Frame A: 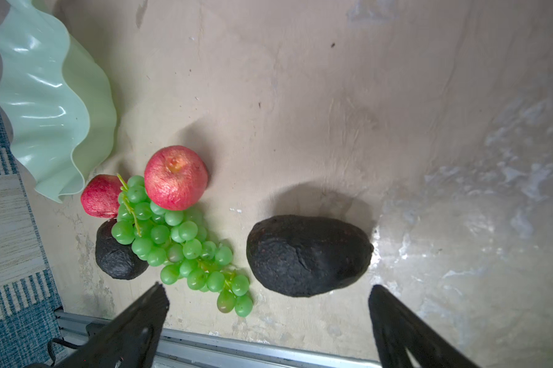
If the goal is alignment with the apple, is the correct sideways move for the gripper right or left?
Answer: Left
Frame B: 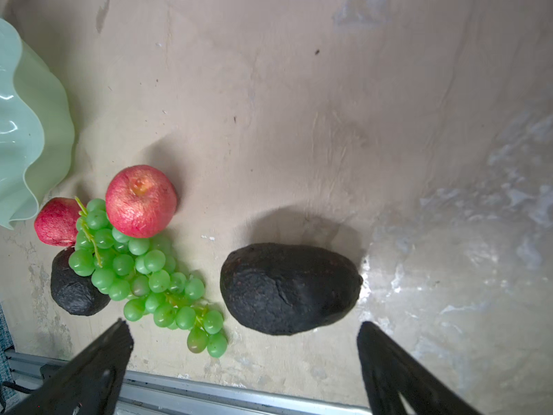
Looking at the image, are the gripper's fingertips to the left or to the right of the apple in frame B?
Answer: Right
